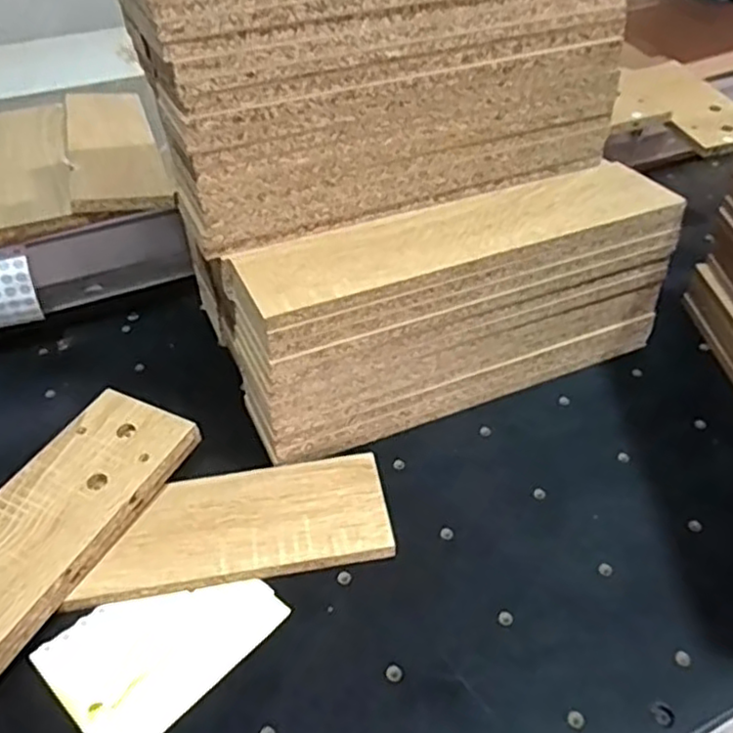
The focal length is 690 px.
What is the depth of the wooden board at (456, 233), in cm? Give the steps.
Endpoints: (245, 290), (679, 196)
Actual size ≈ 36.3 cm
Size in the image = √((679 - 245)² + (290 - 196)²) = 444 px
Depth = focal length × actual size / size in the image = 690 × 36.3 / 444 = 56.4 cm
